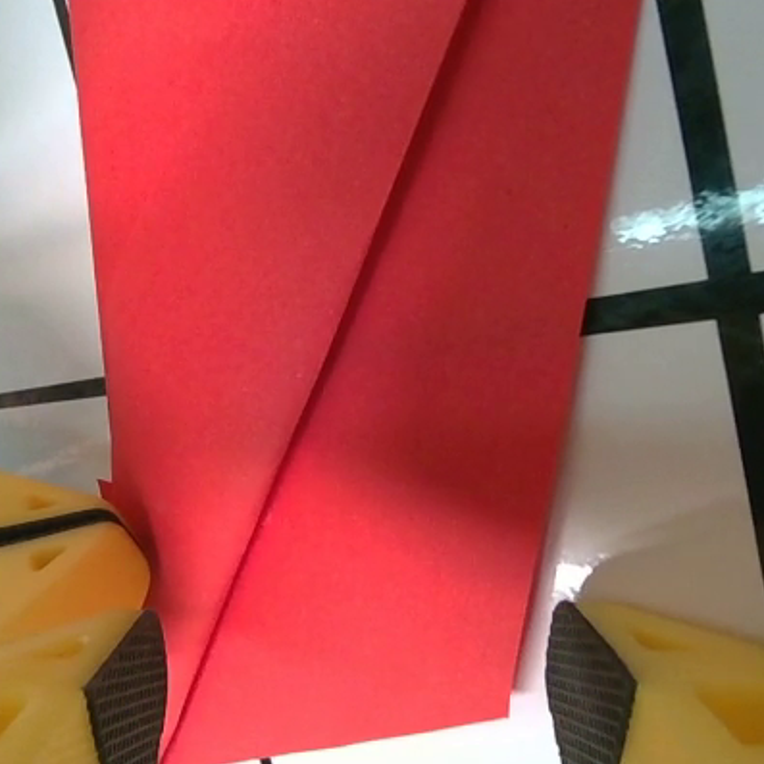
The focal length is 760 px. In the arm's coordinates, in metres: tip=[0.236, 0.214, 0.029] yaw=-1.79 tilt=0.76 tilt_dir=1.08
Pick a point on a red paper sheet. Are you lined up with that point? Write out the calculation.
Red paper sheet: pixel (351, 101)
Spot straight below the gripper: (437, 588)
Offset right in the image: about -0.012 m
Offset up in the image: about 0.064 m
Image right, in the arm's axes = (cos(yaw), sin(yaw)) = (cos(-1.79), sin(-1.79)) = (-0.217, -0.976)
Image up, in the arm's axes = (-sin(yaw), cos(yaw)) = (0.976, -0.217)
Move = offset right * image right + offset up * image up = -0.012 * (-0.217, -0.976) + 0.064 * (0.976, -0.217) = (0.065, -0.002) m
New position = tip + move = (0.236, 0.214) + (0.065, -0.002) = (0.301, 0.212) m
Length of the move = sqrt(0.065^2 + (-0.002)^2) = 0.065 m
Lined up (within 0.02 m)? 0.065 >= 0.02, so no
